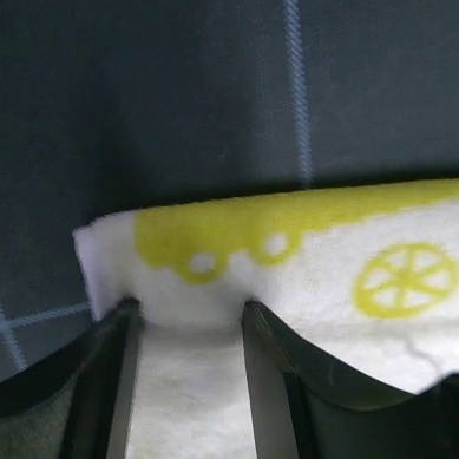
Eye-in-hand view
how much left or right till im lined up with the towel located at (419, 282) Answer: right: 74 millimetres
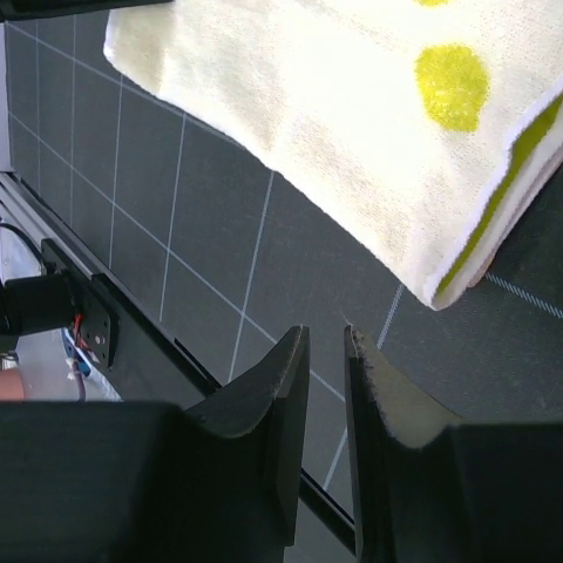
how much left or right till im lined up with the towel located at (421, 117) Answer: right: 39 millimetres
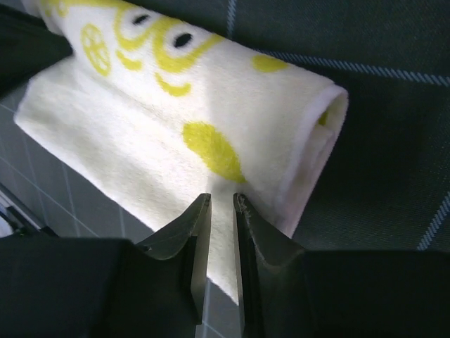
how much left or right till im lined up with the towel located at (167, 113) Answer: left: 29 millimetres
